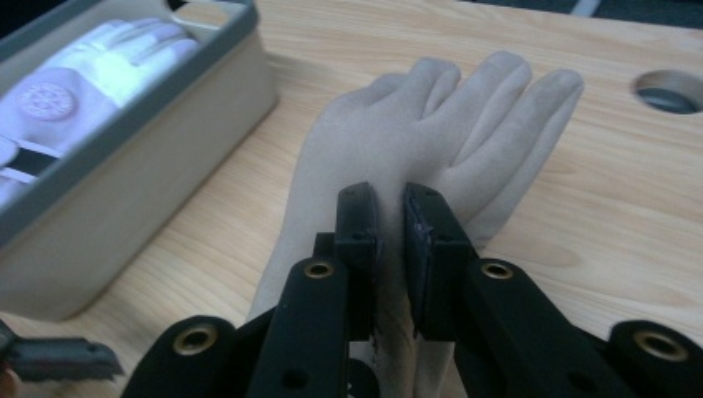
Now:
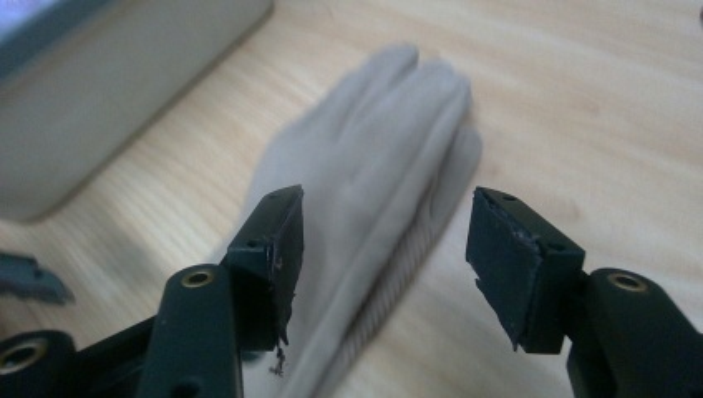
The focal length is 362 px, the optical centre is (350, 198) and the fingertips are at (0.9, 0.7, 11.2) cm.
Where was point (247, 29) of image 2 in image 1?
[260, 119]
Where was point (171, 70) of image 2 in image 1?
[197, 162]
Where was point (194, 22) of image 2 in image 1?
[217, 119]
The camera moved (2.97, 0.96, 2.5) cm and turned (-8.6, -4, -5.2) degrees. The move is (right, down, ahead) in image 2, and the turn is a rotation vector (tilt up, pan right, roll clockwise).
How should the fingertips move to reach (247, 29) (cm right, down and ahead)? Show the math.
In image 1: (260, 119)
Lens distortion: small
Corrected for the turn = (260, 119) rotated by (8.6, 4, 5.2) degrees = (293, 54)
Shift in x = 293 - 247 = 46 px
Pixels from centre = 293 - 350 = -57 px
Depth = (focal length * move right - pixels from centre * move ahead) / shift = (362 * 2.97 - (-57) * 2.5) / 46 = (1075.14 - (-142.5)) / 46 = 1217.64 / 46 = 26.5 cm
Right of the camera = (x - centre x) * depth / focal length = (247 - 350) * 26.5 / 362 = -7.5 cm
Down from the camera = (y - centre y) * depth / focal length = (29 - 198) * 26.5 / 362 = -12.4 cm
Offset = (right, down, depth) - fingertips = (-7.5, -12.4, 26.5) - (0.9, 0.7, 11.2) = (-8.4, -13.1, 15.3) cm
Would closing now pinch that exact spot? no
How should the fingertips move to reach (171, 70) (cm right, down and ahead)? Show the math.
In image 1: (197, 162)
Lens distortion: small
Corrected for the turn = (197, 162) rotated by (8.6, 4, 5.2) degrees = (228, 95)
Shift in x = 228 - 171 = 57 px
Pixels from centre = 228 - 350 = -122 px
Depth = (focal length * move right - pixels from centre * move ahead) / shift = (362 * 2.97 - (-122) * 2.5) / 57 = (1075.14 - (-305)) / 57 = 1380.14 / 57 = 24.2 cm
Right of the camera ≈ -12.1 cm
Down from the camera ≈ -8.7 cm
Offset = (right, down, depth) - fingertips = (-12.1, -8.7, 24.2) - (0.9, 0.7, 11.2) = (-13.0, -9.4, 13.0) cm
Would closing now pinch that exact spot? no
